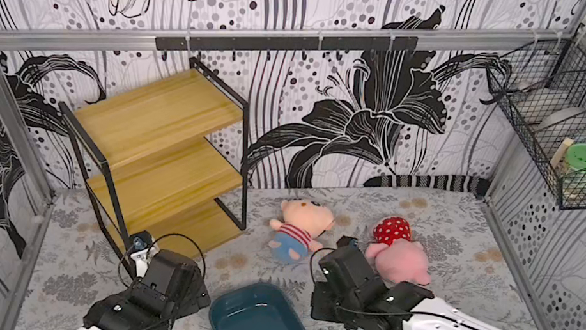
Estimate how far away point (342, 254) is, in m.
0.678
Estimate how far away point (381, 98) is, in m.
1.078
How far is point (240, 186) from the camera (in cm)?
102.6
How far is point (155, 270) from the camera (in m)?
0.606
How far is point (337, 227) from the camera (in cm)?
116.0
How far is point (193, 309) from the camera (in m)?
0.735
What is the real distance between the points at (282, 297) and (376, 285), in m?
0.304
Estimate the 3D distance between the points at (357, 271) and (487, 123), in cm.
70.3
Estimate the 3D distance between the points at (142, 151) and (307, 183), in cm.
55.3
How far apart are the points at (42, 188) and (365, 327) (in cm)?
94.7
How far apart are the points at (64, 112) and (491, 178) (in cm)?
105.0
